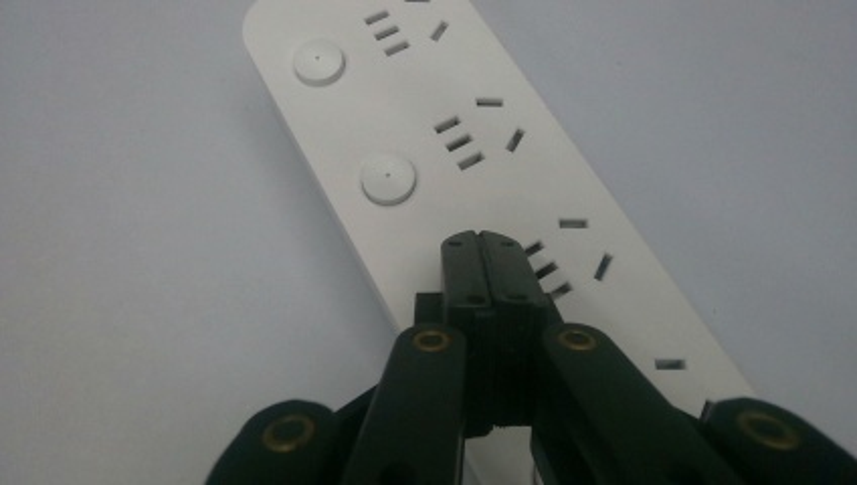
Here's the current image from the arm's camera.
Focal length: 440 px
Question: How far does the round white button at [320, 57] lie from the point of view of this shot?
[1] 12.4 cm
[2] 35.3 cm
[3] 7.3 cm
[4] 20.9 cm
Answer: [1] 12.4 cm

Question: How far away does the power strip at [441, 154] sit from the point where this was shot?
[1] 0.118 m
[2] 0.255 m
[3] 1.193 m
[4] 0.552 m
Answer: [1] 0.118 m

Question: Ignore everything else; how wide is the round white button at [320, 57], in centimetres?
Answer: 1.4 cm

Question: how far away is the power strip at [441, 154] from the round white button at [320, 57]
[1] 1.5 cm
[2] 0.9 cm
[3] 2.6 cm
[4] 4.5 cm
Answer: [4] 4.5 cm

